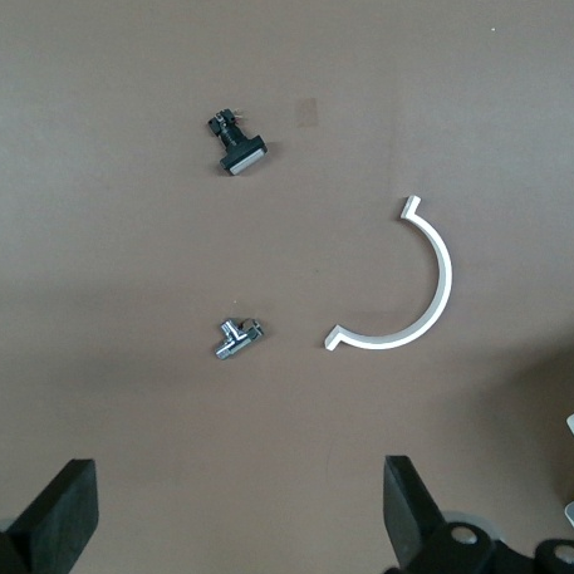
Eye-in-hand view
<question>How much more forward travel do the fingers need to be level with the curved white hook?</question>
<answer>about 15.1 inches</answer>
<question>The curved white hook is on the left or the right of the end effector?</question>
<answer>right</answer>
